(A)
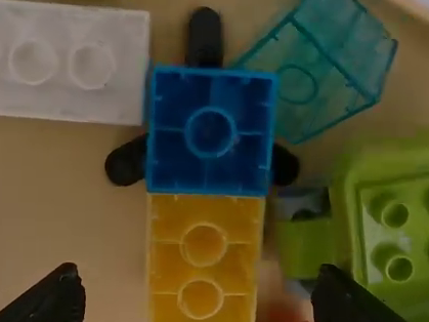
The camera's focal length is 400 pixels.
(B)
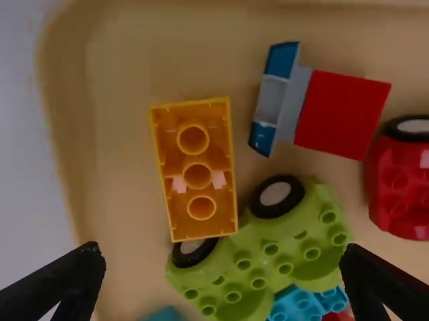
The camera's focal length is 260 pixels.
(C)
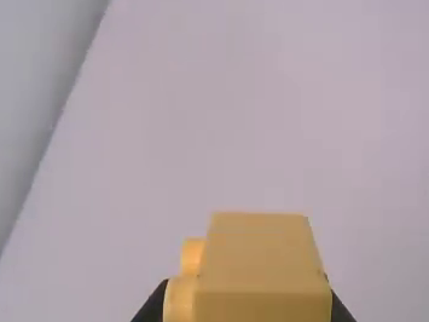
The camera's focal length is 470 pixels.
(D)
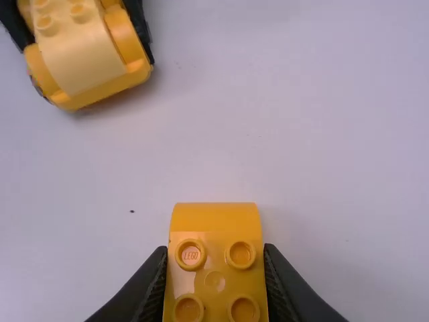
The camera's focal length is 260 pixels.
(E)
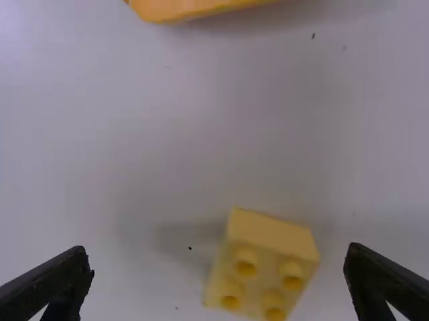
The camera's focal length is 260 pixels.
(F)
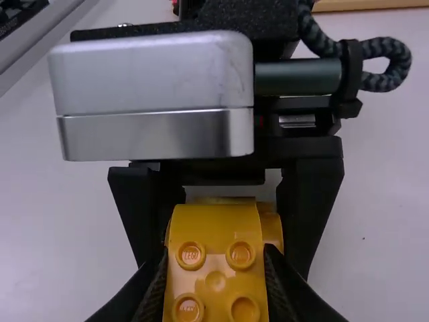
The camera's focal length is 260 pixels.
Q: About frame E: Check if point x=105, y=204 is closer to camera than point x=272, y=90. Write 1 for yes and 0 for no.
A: 0
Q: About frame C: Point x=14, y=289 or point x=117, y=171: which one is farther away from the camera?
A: Point x=14, y=289
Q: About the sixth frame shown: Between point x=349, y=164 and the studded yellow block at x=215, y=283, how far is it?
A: 13.7 cm
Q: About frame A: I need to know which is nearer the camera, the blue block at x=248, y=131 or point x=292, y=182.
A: The blue block at x=248, y=131
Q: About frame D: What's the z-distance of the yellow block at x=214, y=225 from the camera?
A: 9.3 cm
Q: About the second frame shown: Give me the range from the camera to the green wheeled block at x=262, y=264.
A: 14.0 cm
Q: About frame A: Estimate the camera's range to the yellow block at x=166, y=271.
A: 11.6 cm
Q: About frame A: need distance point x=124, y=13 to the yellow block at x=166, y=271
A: 7.4 cm
